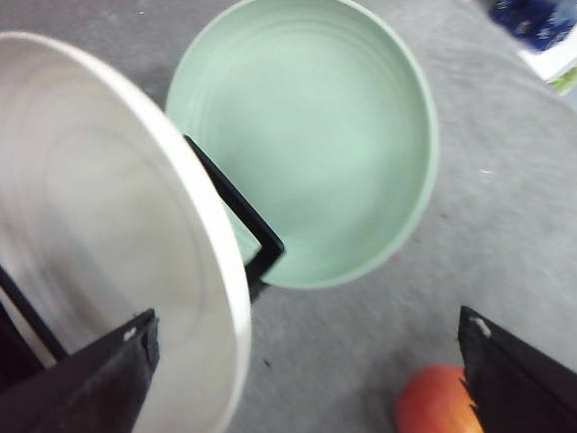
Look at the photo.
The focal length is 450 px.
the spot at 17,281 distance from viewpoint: 0.281 m.
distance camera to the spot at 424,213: 0.466 m.
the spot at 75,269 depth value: 0.271 m.
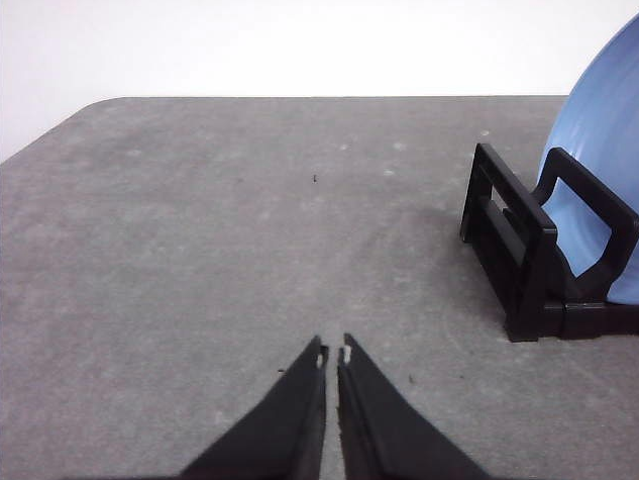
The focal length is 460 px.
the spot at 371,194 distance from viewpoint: 0.434 m.
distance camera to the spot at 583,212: 0.330 m.
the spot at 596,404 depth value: 0.236 m.
